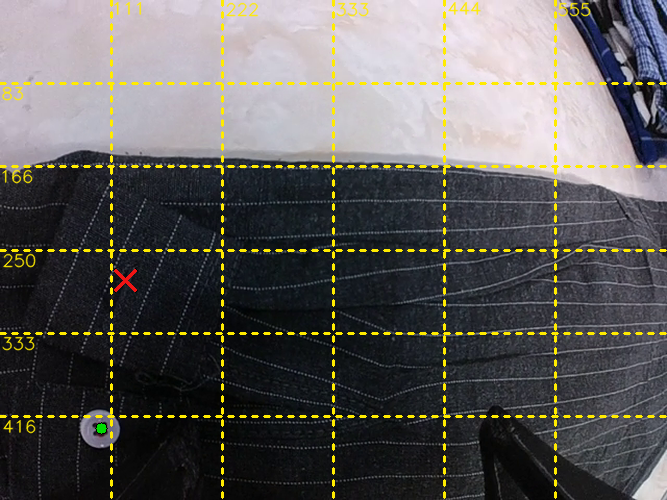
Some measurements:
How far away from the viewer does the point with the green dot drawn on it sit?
8.3 cm

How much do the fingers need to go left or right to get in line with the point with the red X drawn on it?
left 6.1 cm

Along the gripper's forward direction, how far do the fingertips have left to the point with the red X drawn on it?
1.8 cm

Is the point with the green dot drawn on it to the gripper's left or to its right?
left

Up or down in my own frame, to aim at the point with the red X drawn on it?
up

